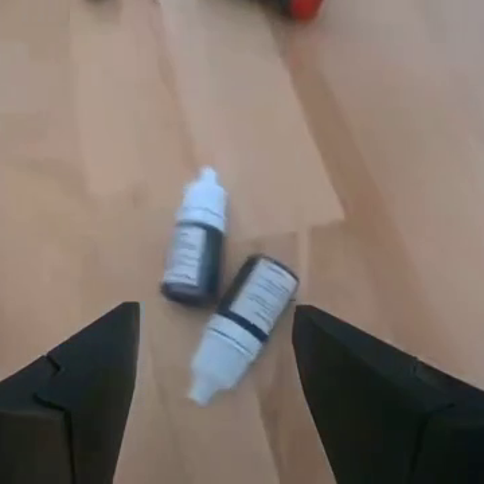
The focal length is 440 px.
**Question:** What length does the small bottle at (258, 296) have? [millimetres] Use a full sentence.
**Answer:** The longest visible dimension of the small bottle at (258, 296) is 52 mm.

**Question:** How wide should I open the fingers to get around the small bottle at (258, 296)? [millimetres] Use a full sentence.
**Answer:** To fit around the small bottle at (258, 296), the fingers should spread 18 mm.

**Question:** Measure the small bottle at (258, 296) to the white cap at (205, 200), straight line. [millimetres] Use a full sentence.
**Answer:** The small bottle at (258, 296) and the white cap at (205, 200) sit about 41 mm from each other.

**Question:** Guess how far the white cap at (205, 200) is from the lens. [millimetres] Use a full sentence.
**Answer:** The distance between the lens and the white cap at (205, 200) is 156 mm.

